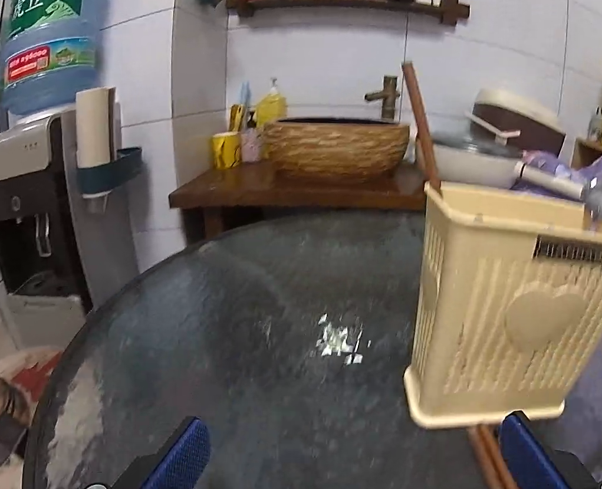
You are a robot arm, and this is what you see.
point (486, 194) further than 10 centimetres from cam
Yes.
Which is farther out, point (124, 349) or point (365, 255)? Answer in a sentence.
From the camera's viewpoint, the farther of point (124, 349) and point (365, 255) is point (365, 255).
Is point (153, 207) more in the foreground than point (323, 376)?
No.
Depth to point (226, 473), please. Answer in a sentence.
The camera sees point (226, 473) at a depth of 19.7 centimetres.
